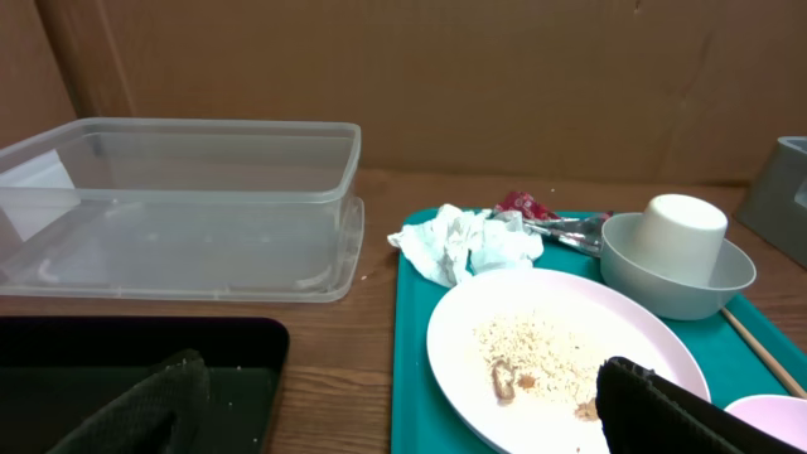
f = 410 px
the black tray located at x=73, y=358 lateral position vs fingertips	235 millimetres left.
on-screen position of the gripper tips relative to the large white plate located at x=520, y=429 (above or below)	Above.
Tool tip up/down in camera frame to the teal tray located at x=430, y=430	Down.
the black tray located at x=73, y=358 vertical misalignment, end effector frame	138 millimetres down.
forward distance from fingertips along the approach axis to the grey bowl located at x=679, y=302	195 millimetres.
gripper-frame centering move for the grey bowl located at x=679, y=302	219 millimetres right, then 123 millimetres down.
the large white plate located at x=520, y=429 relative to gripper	72 millimetres right, then 152 millimetres down, then 102 millimetres forward.
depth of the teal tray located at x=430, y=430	255 millimetres.
